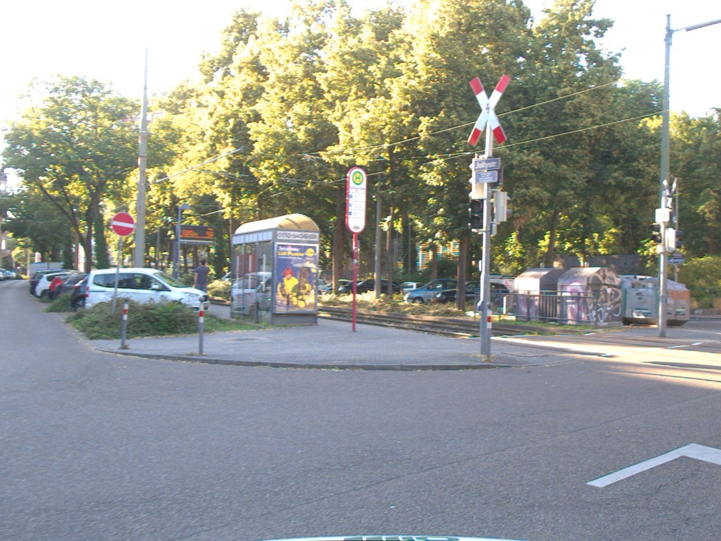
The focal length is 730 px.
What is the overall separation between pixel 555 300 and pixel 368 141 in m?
9.67

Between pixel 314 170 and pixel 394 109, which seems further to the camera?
pixel 314 170

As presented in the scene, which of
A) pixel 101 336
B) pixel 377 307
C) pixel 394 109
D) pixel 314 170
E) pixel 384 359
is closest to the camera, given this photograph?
pixel 384 359

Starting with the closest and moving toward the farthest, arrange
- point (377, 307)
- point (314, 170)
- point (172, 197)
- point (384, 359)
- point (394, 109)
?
point (384, 359)
point (394, 109)
point (377, 307)
point (314, 170)
point (172, 197)

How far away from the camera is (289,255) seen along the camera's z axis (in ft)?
65.7

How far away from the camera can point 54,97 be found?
3987 cm

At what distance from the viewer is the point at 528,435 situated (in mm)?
6911

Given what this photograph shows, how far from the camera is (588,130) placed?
25723mm

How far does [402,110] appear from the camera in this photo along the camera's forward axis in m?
28.5

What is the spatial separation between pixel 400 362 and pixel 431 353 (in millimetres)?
1912

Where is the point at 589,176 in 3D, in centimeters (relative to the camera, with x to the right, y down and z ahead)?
(946, -370, 2999)

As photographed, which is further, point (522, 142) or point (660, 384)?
point (522, 142)

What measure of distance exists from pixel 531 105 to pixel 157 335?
17.5 metres

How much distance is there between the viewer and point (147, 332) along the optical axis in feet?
57.5

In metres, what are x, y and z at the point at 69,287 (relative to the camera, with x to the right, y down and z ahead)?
(-12.83, 0.71, 32.15)

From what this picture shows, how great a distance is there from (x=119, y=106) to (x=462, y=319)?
22430 millimetres

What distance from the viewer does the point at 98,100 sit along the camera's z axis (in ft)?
126

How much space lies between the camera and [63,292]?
30.6m

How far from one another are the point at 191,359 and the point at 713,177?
41532mm

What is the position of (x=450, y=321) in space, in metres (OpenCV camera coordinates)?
(3.24, 1.74, 26.05)

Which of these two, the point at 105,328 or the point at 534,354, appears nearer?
the point at 534,354

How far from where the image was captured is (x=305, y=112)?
36443 mm

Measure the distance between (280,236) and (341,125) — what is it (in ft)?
41.3
